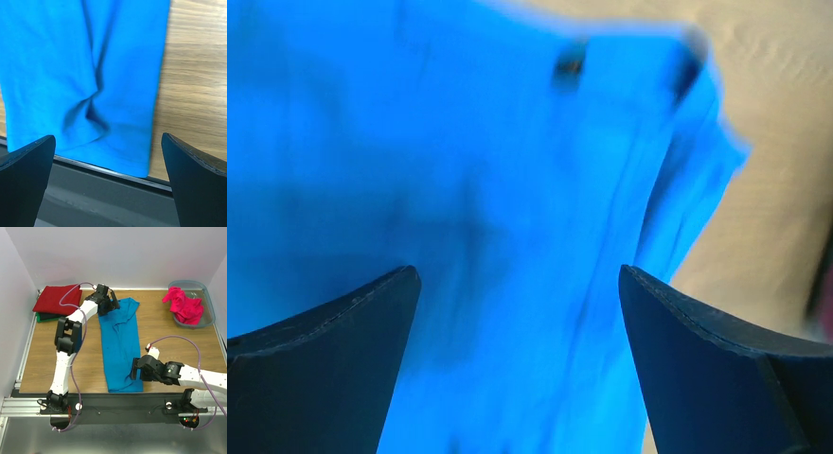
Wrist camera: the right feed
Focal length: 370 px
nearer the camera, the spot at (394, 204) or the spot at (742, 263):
the spot at (394, 204)
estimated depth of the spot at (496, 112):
16 cm
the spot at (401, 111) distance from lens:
15 cm
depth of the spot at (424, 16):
14 cm
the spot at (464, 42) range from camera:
15 cm
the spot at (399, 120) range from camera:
15 cm
